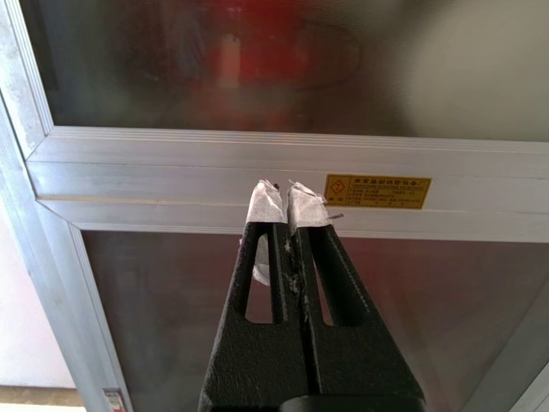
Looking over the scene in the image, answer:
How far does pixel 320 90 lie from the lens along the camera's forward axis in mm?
333

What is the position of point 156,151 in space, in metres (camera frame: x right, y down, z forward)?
(-0.103, -0.047, 0.353)

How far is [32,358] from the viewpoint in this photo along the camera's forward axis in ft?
2.98

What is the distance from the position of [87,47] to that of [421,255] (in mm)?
360

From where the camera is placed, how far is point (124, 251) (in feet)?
1.36

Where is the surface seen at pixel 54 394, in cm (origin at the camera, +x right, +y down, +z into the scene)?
(-54.6, 46.8, 97.7)

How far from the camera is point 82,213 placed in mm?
385

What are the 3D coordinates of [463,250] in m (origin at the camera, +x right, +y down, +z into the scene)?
(0.191, 0.045, 0.427)

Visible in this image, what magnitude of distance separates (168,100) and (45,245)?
0.692 ft

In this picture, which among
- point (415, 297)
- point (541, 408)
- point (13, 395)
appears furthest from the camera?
point (13, 395)

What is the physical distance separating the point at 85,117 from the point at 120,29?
3.13 inches

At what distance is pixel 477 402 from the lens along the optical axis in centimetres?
61.2

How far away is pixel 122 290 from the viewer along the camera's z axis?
450 millimetres

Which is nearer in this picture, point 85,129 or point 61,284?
point 85,129

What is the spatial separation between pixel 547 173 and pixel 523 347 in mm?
268

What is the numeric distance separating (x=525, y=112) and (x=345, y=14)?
17.9 cm

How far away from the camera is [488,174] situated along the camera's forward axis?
0.38 metres

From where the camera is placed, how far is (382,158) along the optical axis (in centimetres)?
36.4

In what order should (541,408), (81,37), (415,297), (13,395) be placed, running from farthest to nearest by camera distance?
(13,395), (541,408), (415,297), (81,37)

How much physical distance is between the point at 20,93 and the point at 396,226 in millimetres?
350

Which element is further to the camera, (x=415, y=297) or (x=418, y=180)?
(x=415, y=297)

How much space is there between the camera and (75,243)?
407 millimetres

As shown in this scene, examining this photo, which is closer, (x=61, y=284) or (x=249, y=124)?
(x=249, y=124)
